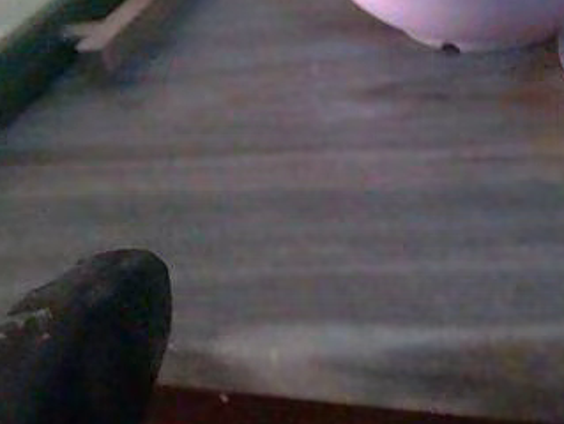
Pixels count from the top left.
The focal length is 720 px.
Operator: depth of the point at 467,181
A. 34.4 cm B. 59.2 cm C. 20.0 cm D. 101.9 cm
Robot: C. 20.0 cm
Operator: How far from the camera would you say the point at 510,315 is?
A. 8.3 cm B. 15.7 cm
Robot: B. 15.7 cm
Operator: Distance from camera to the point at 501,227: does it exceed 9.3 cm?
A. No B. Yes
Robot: B. Yes
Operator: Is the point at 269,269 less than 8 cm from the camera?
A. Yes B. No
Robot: B. No
